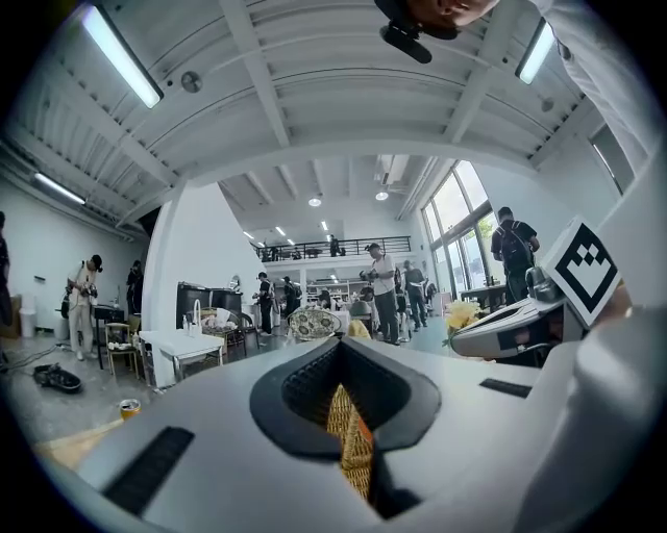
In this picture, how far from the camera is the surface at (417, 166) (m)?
4.46
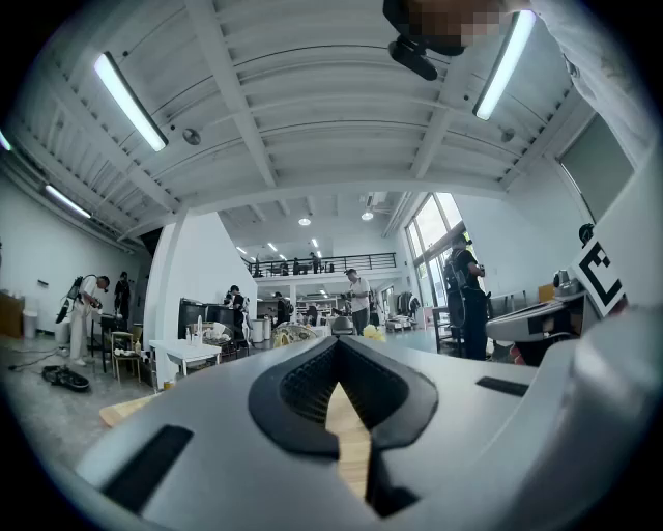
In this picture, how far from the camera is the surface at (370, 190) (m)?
1.91
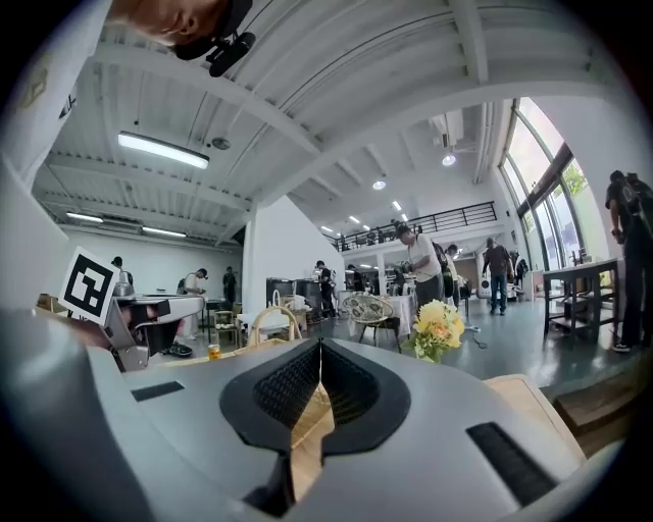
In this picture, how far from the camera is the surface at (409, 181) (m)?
5.20
